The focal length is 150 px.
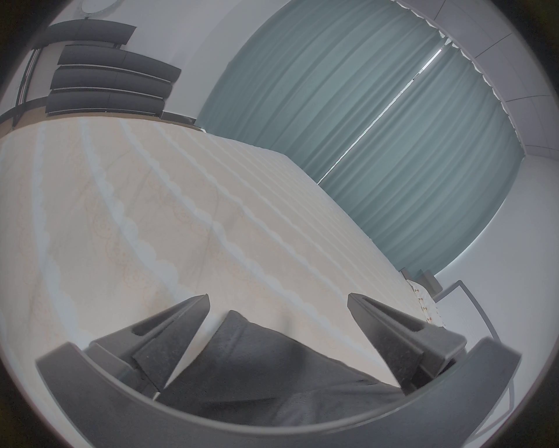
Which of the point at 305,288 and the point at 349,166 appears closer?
the point at 305,288

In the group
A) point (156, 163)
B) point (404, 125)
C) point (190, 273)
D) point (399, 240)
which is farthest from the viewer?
point (399, 240)

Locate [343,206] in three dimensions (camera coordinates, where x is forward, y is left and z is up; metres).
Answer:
(1.363, -0.602, 0.165)

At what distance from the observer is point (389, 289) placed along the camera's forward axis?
476 mm

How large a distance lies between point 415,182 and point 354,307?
1587 millimetres

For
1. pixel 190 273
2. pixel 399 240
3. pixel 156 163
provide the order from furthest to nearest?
pixel 399 240
pixel 156 163
pixel 190 273

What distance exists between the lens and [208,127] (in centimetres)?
152.6

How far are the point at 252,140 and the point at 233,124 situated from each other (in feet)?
1.016

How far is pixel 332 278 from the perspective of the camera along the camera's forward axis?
256 mm

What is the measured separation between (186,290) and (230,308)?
0.039m

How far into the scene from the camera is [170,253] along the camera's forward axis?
0.112 m

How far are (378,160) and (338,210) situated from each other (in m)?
0.748

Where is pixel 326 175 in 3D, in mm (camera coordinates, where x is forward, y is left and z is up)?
(1312, -432, 447)

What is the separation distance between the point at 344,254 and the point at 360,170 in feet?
3.675

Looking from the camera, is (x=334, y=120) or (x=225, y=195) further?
(x=334, y=120)

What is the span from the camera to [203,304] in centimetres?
8.6

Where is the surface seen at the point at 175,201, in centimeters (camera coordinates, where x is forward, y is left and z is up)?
(15.1, 11.9, 2.6)

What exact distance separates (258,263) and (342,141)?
1385 mm

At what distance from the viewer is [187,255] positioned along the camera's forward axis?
0.398 feet

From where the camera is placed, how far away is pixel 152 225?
114 mm

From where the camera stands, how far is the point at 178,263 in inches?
4.35

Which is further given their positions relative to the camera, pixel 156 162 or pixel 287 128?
pixel 287 128

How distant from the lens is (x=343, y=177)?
127.0cm
